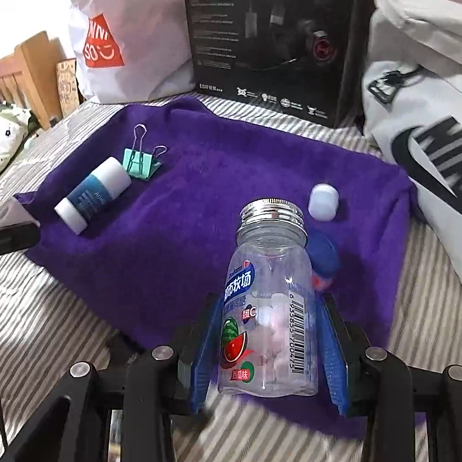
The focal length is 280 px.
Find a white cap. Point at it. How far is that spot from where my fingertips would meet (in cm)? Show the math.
Where the fingertips would meet: pixel (271, 305), depth ≈ 12.9 cm
White cap: pixel (323, 196), depth ≈ 22.1 cm
Forward = object depth - fingertip depth = 22.1 - 12.9 = 9.2 cm
Right of the fingertips ≈ 4.2 cm
Down from the fingertips ≈ -6.2 cm
Distance = √(forward² + right² + down²) = √(9.2² + 4.2² + (-6.2)²) = 11.9 cm
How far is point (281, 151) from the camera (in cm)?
25.6
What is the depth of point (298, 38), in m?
0.25
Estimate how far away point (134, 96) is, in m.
0.35
